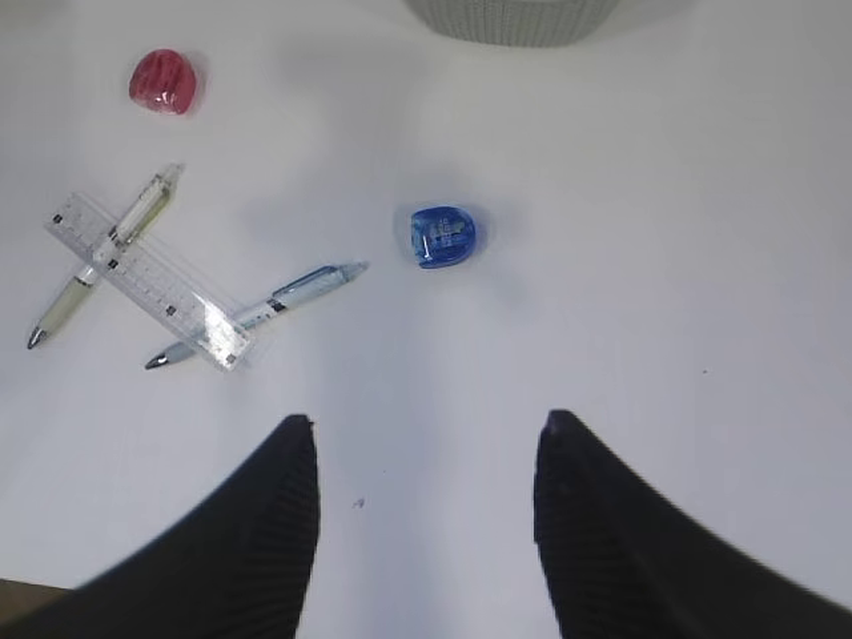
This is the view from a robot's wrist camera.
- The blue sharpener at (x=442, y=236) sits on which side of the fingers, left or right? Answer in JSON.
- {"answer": "right"}
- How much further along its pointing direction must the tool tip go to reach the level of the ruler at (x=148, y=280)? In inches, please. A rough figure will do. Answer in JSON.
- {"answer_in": 12}
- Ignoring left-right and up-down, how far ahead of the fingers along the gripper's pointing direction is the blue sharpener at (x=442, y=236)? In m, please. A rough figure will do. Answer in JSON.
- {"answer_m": 0.28}
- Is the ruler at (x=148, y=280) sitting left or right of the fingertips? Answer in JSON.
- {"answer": "left"}
